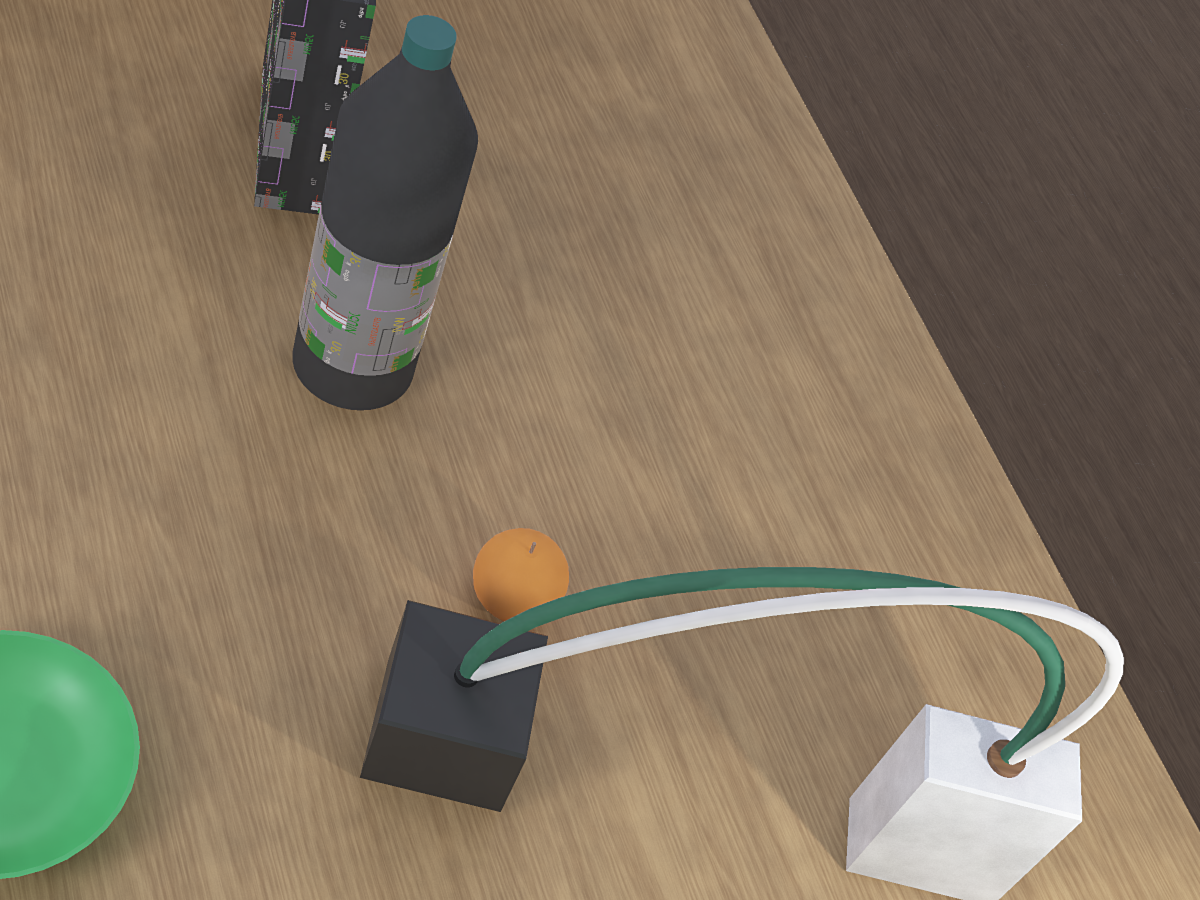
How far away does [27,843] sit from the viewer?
1.038m

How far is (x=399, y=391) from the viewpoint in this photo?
1.297 metres

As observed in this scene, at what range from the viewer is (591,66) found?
1.572m

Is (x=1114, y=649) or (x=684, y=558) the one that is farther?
(x=684, y=558)

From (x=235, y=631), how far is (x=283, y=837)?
14.3 centimetres

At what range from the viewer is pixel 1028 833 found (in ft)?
3.609

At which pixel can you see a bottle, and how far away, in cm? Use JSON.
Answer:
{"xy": [385, 224], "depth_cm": 114.1}

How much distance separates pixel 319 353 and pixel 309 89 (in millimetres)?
191

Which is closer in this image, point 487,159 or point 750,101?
point 487,159

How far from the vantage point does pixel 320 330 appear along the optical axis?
48.74 inches

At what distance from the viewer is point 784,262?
58.62 inches

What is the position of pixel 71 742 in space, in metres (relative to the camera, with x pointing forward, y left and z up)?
(1.084, 0.314, -0.174)

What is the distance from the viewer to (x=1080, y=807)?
1084 mm

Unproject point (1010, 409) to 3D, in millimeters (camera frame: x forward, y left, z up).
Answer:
(2663, -598, 59)

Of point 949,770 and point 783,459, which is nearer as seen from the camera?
point 949,770

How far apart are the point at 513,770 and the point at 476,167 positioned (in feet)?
1.849

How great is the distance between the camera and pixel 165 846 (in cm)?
106.6

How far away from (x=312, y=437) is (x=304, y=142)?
224 millimetres
